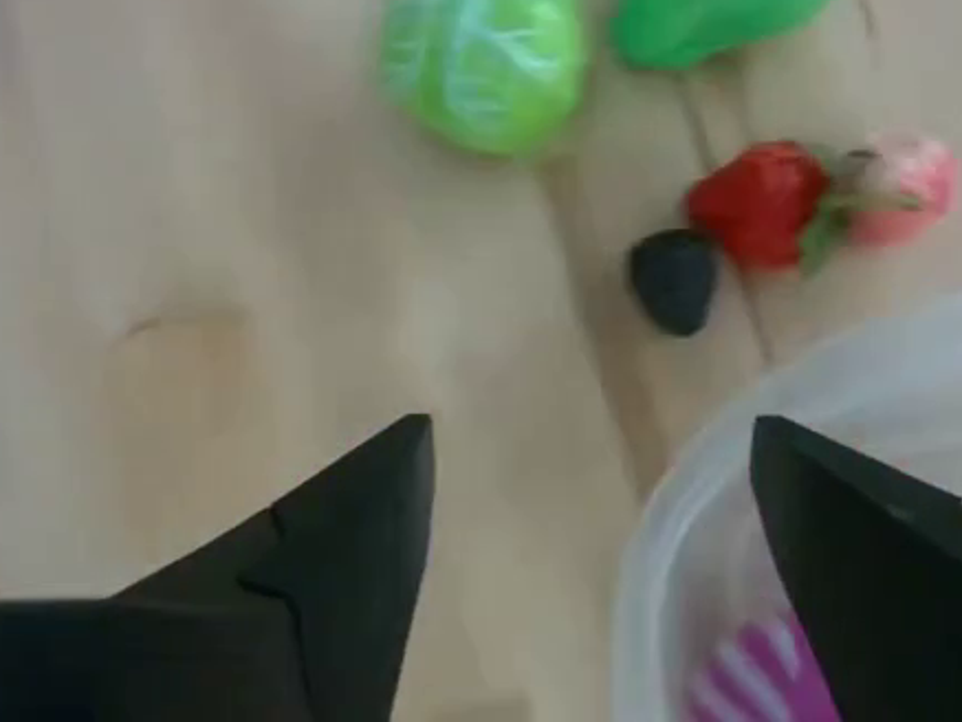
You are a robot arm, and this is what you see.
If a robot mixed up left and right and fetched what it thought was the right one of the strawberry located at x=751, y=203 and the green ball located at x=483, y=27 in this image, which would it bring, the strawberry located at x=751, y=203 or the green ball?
the green ball
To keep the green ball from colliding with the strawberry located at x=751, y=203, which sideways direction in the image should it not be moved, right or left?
right
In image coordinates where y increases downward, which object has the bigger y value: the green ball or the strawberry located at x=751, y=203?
the strawberry
